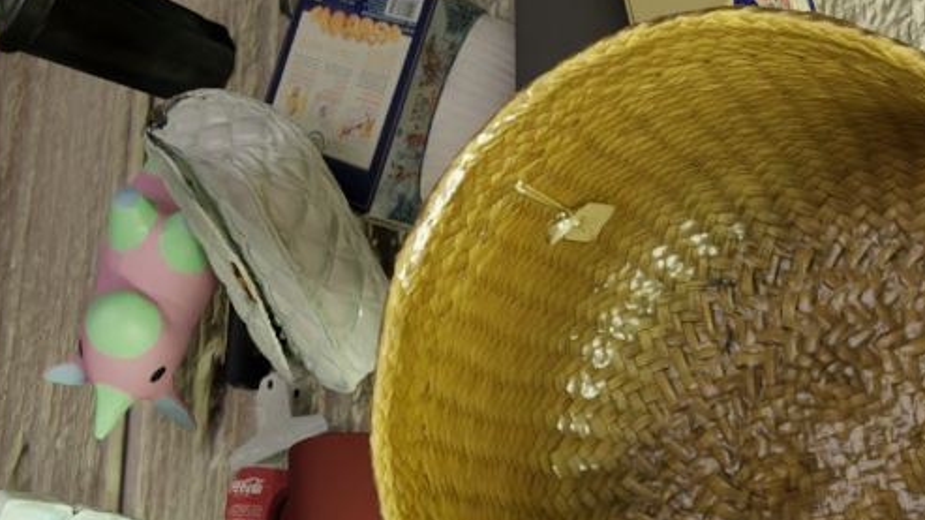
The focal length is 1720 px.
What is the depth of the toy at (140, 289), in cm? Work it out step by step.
Opposite edges: (181, 212), (94, 438)
True span ≈ 17.6 cm
Span in the image = √((181 - 94)² + (438 - 212)²) = 242 px
Distance from the camera = focal length · true span / span in the image = 1720 · 17.6 / 242 = 125.1 cm
